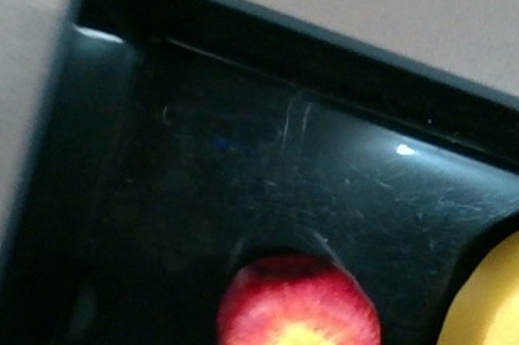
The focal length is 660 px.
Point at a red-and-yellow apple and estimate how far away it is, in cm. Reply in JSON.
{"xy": [299, 320], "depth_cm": 24.8}
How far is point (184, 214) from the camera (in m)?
0.314
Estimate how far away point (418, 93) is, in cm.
24.2
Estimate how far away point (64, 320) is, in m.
0.321
